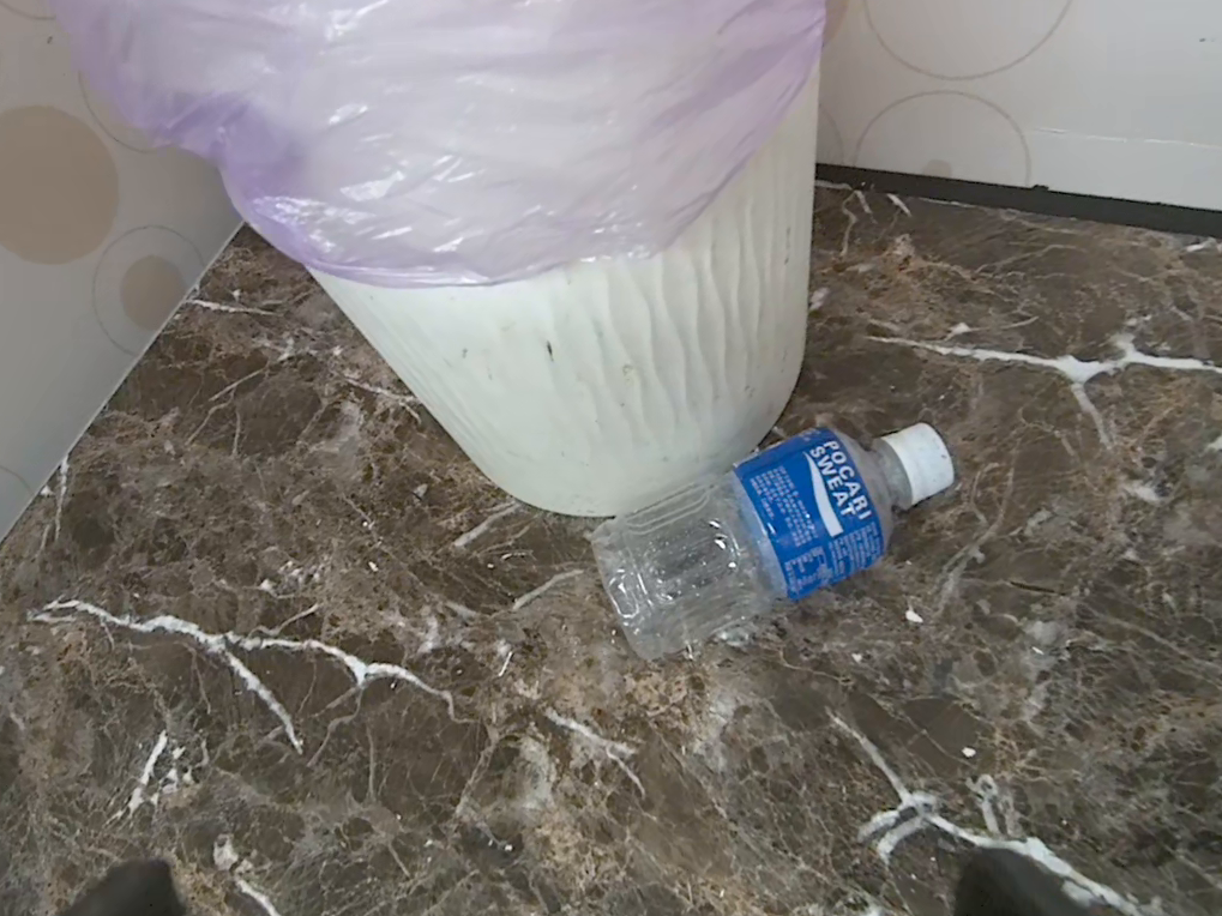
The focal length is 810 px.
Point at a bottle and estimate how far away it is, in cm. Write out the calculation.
Pixel: (781, 526)
Endpoints: (612, 602), (947, 450)
Size in pixels = √((947 − 612)² + (602 − 450)²) = 368 px
Real size ≈ 16.0 cm
Distance = focal length × real size / size in pixels = 810 × 16.0 / 368 = 35.2 cm
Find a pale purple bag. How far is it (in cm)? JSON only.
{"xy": [469, 97], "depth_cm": 19.8}
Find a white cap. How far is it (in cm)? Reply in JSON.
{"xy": [917, 447], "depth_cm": 35.5}
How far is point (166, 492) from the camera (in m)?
0.539
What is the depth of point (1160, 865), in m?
0.299
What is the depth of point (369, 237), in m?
0.223
